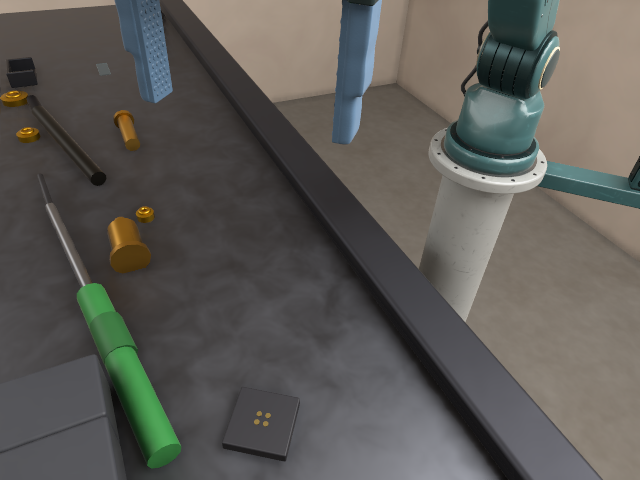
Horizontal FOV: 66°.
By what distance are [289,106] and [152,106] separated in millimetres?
1826

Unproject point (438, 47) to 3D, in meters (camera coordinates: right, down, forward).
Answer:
(0.659, -1.070, 2.740)

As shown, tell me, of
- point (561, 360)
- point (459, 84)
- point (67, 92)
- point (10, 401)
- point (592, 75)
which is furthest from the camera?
point (459, 84)

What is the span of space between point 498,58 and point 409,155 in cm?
189.7

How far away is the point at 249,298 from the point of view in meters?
0.692

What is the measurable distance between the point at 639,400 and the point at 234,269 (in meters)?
1.411

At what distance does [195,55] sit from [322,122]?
146.4 cm

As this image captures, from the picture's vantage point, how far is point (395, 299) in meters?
0.657

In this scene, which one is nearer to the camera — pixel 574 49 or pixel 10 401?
pixel 10 401

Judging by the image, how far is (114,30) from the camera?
146.0 cm

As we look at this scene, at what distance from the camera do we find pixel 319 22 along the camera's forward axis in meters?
2.709

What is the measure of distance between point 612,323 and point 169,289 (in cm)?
162.6

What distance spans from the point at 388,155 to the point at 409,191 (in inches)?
12.46

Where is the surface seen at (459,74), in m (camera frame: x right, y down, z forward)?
(0.748, -0.887, 2.644)

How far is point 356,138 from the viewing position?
2620 mm

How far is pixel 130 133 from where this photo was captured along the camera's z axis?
3.149 feet

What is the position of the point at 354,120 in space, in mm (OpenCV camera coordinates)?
(18, -64, 262)

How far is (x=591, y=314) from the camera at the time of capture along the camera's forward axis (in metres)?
1.755

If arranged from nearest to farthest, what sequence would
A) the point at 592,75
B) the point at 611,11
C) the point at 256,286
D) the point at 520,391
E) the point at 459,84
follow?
the point at 520,391
the point at 256,286
the point at 611,11
the point at 592,75
the point at 459,84

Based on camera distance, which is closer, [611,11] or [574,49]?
[611,11]

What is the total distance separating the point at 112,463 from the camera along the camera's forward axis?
44.7cm

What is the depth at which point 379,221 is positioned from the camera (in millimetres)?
2095

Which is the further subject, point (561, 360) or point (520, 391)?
point (561, 360)
